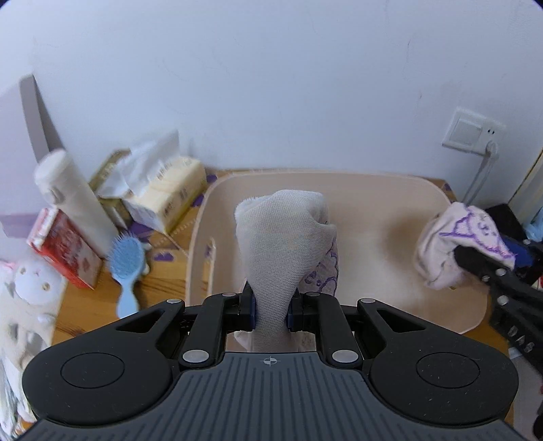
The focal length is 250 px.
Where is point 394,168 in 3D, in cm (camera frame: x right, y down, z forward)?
(24.3, -11.6, 47.9)

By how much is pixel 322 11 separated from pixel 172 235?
402 millimetres

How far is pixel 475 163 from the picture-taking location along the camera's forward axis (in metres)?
0.446

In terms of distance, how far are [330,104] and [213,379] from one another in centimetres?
42.0

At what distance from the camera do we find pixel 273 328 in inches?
4.06

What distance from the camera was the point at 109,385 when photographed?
43 mm

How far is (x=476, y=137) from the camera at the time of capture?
0.384m

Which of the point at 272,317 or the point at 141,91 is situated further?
the point at 141,91

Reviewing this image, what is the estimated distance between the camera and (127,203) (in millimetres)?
335

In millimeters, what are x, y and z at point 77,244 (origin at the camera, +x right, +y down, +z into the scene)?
(-281, 29, 279)

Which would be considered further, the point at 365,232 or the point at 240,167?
the point at 240,167

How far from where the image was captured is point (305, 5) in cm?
25.6

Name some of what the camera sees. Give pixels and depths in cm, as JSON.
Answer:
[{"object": "tub", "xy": [390, 190], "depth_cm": 30.6}]

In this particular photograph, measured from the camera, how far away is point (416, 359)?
5.5cm

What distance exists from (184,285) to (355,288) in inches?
8.97

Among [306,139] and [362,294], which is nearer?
[362,294]

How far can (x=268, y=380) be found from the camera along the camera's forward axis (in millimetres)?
53

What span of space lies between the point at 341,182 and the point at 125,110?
361mm
